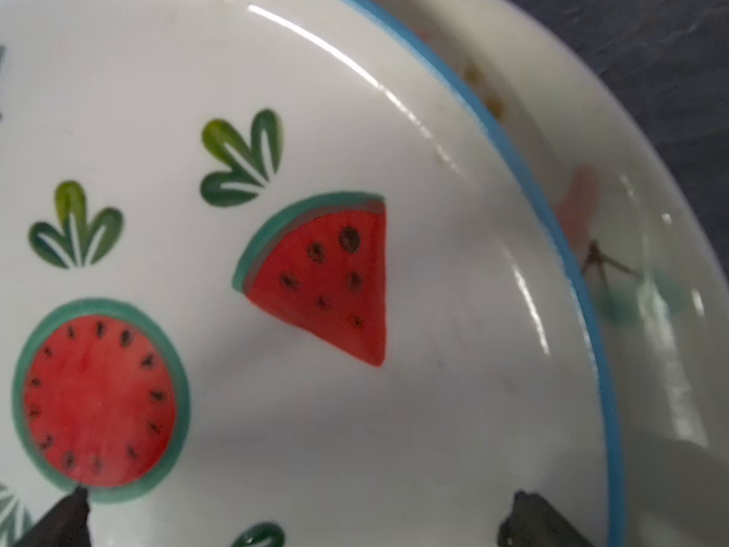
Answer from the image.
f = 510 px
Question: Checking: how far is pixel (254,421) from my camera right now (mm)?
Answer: 106 millimetres

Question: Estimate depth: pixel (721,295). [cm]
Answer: 8 centimetres

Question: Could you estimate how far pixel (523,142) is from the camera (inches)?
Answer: 4 inches

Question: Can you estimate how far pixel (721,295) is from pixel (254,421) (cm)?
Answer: 8 centimetres

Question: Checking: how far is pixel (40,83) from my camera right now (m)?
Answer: 0.10 metres

